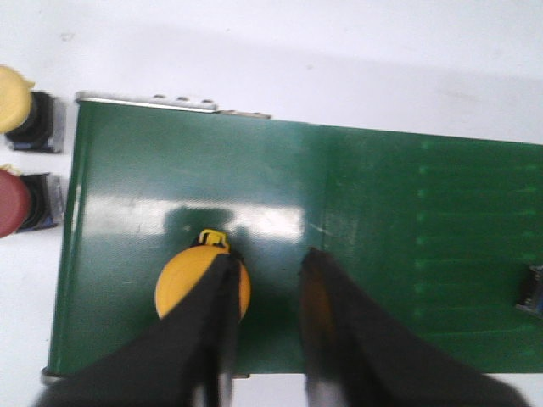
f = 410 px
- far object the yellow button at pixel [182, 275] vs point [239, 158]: Point [239, 158].
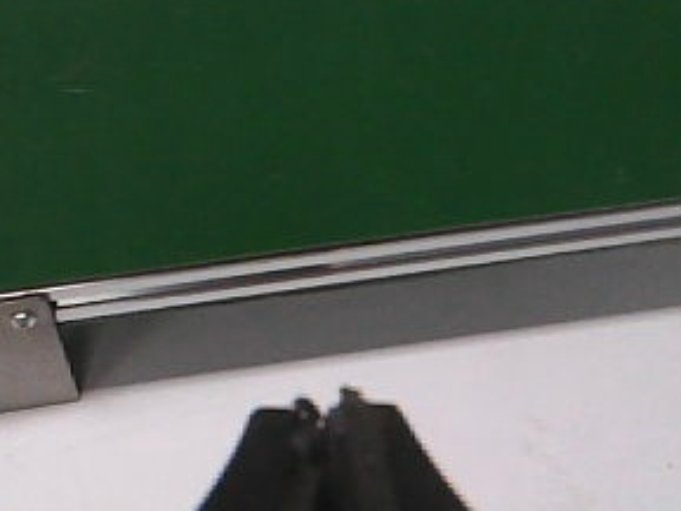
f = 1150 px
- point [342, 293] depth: 43.8 cm.
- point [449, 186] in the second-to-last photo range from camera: 26.3 cm.
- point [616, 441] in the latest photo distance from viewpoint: 40.6 cm.
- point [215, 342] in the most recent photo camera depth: 42.5 cm.
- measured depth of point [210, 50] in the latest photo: 41.1 cm.
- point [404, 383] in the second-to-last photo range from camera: 6.0 cm.
